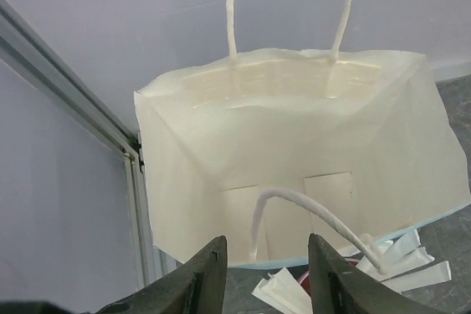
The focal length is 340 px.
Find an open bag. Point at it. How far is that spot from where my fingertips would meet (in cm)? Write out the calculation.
Where the fingertips would meet: at (266, 242), depth: about 14.9 cm
Open bag: at (300, 155), depth: about 42.7 cm
Forward = object depth - fingertip depth = 42.7 - 14.9 = 27.8 cm
Right of the fingertips: about 3.9 cm
Down from the fingertips: about -7.4 cm
Distance = sqrt(forward^2 + right^2 + down^2) = sqrt(27.8^2 + 3.9^2 + (-7.4)^2) = 29.0 cm
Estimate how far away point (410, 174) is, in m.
0.293
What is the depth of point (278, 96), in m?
0.293
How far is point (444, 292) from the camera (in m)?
0.451
